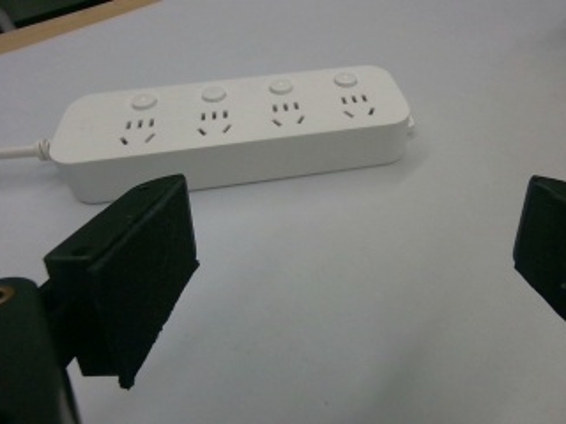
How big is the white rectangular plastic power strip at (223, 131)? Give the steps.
Physical size ≈ 20.1 cm
Edge pixels: (50, 154), (408, 108)
Apparent size = √((408 − 50)² + (154 − 108)²) = 361 px
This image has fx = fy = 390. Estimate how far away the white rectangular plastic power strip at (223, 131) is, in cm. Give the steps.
Depth = focal length × physical size ÷ apparent size = 390 × 20.1 ÷ 361 = 21.7 cm
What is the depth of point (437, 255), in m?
0.198
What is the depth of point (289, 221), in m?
0.214
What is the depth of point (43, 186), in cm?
23.0
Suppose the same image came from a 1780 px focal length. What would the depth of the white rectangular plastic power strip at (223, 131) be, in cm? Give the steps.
Depth = focal length × physical size ÷ apparent size = 1780 × 20.1 ÷ 361 = 99.1 cm
